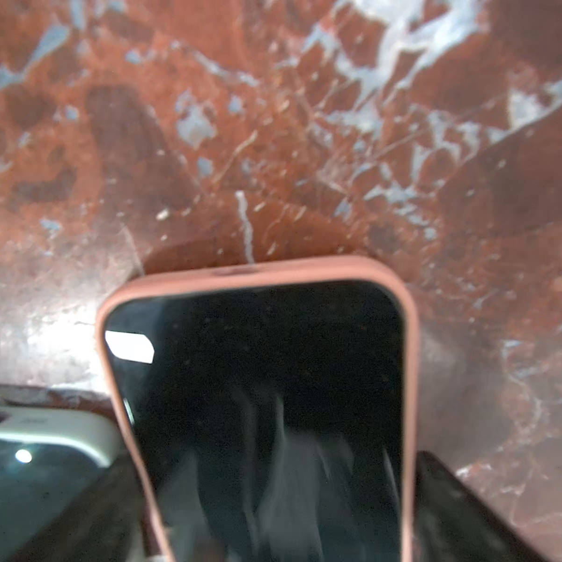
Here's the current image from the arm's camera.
Question: As the gripper's camera sees it, which way, up or down, to aim at the pink-cased phone located at x=338, y=268?
Answer: up

Question: How big is the sideways gap from the hand to the pink-cased phone located at x=338, y=268, and which way?
Answer: 14 millimeters to the right

Question: i need the depth for the pink-cased phone located at x=338, y=268
Answer: 71 millimeters

